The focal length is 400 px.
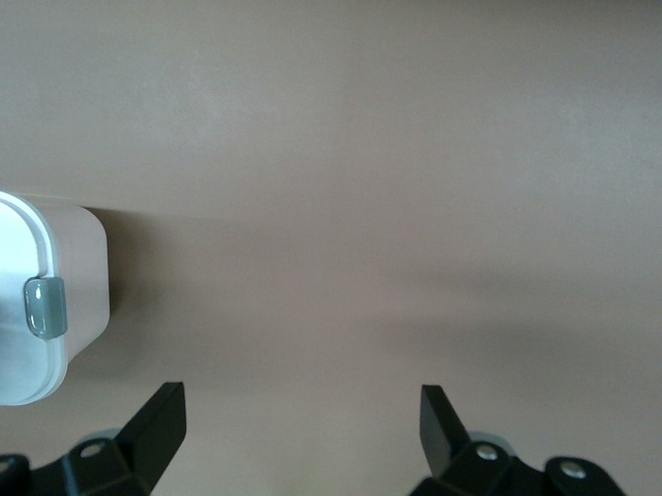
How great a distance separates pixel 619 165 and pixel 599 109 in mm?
78

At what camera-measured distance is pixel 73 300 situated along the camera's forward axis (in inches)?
18.49

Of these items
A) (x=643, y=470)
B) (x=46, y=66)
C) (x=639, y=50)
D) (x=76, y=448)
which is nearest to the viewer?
(x=76, y=448)

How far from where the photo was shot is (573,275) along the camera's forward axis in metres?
0.542

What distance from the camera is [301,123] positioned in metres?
0.521

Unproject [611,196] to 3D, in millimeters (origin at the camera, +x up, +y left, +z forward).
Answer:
(69, -365, 521)

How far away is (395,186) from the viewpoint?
1.742 feet

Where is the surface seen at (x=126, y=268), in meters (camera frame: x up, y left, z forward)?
(-0.026, 0.295, 0.568)

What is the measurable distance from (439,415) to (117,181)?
0.554 m

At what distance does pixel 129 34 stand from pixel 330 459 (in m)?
0.659

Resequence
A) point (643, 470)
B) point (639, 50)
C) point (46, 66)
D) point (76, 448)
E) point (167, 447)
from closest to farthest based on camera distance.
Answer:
1. point (76, 448)
2. point (167, 447)
3. point (639, 50)
4. point (46, 66)
5. point (643, 470)

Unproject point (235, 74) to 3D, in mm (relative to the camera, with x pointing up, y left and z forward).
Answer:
(226, 127, 514)

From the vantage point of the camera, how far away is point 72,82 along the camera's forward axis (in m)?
0.524

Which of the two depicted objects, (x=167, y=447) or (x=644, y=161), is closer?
(x=167, y=447)

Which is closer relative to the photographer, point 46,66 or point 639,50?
point 639,50

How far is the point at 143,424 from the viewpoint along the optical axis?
121 millimetres

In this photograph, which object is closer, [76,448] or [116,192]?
[76,448]

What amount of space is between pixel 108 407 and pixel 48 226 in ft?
1.099

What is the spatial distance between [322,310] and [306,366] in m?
0.089

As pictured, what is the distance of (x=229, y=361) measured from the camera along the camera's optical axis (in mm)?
587

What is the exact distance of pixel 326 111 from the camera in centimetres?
51.7

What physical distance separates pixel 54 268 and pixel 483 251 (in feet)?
1.670

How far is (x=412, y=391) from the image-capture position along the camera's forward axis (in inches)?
22.94
